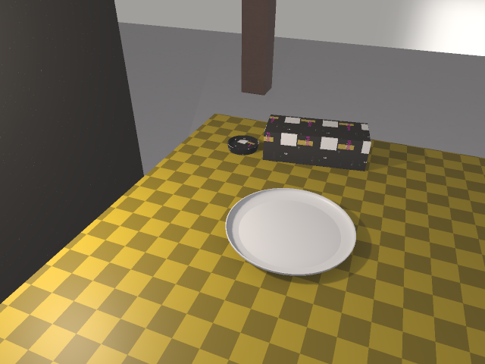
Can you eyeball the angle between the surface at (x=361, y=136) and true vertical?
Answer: 90 degrees.
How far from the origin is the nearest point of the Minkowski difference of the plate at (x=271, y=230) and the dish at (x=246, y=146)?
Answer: 19 cm.
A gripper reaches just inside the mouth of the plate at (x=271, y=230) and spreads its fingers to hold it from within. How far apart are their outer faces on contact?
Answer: 25 cm.
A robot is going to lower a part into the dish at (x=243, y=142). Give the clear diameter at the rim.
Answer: 8 cm.
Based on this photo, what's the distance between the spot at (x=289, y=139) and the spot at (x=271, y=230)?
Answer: 28 cm.
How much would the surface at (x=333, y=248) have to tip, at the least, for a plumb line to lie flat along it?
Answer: 89 degrees.
